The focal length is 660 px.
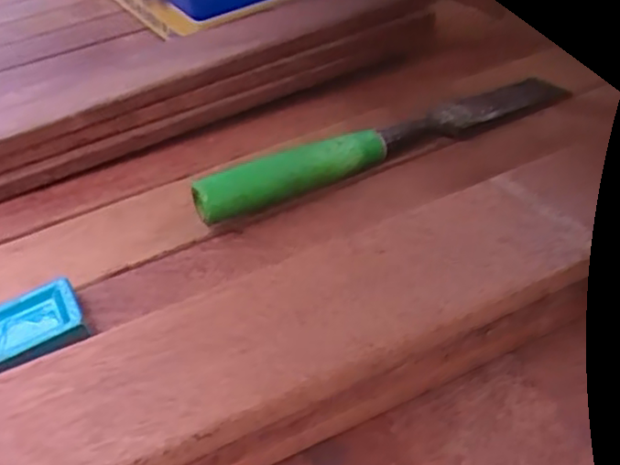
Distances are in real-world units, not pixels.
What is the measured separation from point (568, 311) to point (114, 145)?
288 millimetres

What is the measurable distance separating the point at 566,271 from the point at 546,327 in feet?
0.092

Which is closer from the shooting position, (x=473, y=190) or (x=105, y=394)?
(x=105, y=394)

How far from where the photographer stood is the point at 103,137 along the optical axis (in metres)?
0.419

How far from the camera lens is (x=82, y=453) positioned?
0.208 metres

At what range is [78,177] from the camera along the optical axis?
409 millimetres

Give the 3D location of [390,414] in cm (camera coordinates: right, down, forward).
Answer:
(3.0, 6.8, 24.7)

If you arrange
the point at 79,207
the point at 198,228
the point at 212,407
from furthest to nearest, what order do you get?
the point at 79,207 > the point at 198,228 > the point at 212,407

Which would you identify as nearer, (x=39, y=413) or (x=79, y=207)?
(x=39, y=413)

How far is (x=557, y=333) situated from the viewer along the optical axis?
0.878ft

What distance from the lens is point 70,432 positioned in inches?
8.47

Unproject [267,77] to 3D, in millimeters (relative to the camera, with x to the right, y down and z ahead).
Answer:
(-28, -104, 447)

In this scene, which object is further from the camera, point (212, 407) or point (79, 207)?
point (79, 207)

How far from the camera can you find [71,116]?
0.399 metres

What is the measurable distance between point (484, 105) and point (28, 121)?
281 millimetres

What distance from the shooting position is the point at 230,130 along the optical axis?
443 millimetres

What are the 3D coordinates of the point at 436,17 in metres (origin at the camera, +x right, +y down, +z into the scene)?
(0.092, -0.157, 0.486)

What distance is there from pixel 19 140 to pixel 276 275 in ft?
0.722

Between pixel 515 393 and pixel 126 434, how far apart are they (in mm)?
140

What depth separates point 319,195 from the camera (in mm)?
365

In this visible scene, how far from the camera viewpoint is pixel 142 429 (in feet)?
0.698

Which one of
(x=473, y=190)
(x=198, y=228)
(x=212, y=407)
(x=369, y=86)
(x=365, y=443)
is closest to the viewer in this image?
(x=212, y=407)

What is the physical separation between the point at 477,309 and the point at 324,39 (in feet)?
0.891
